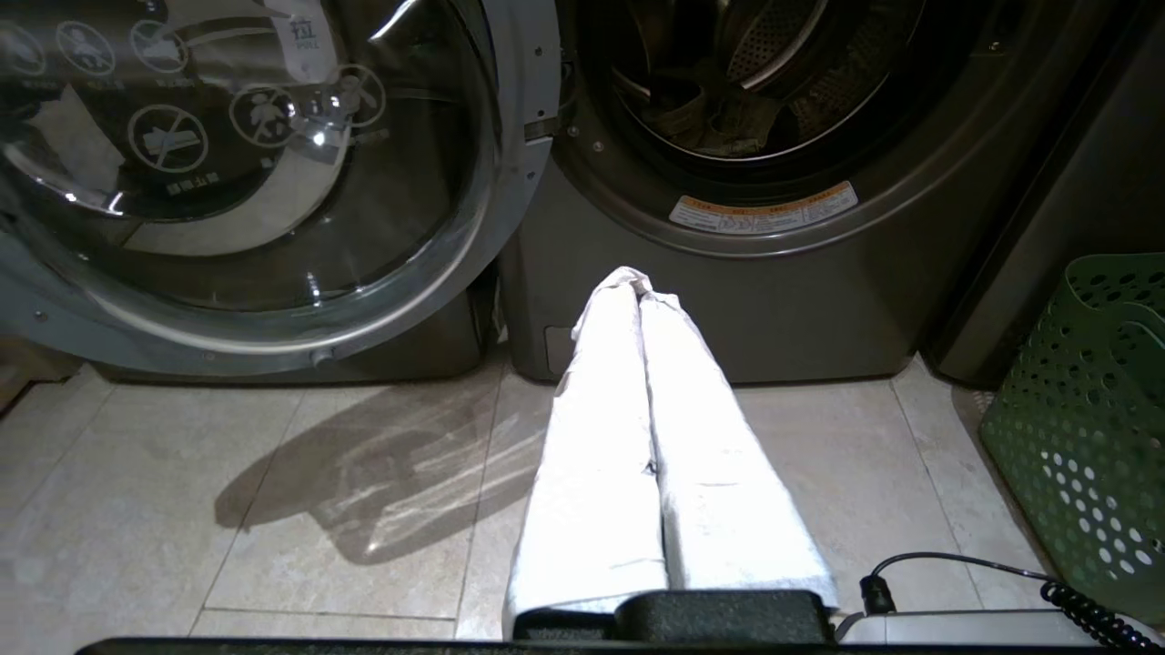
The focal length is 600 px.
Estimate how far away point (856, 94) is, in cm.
79.9
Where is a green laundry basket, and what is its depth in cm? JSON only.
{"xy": [1074, 421], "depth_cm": 70.9}
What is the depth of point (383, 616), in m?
0.763
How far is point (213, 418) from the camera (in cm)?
98.4
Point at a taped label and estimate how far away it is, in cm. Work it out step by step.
Location: (722, 219)
Endpoints: (670, 219), (858, 203)
Size in pixels = √((858 - 670)² + (219 - 203)²) = 189 px
True size ≈ 24.6 cm
Distance from the camera = focal length · true size / size in pixels = 600 · 24.6 / 189 = 78.1 cm
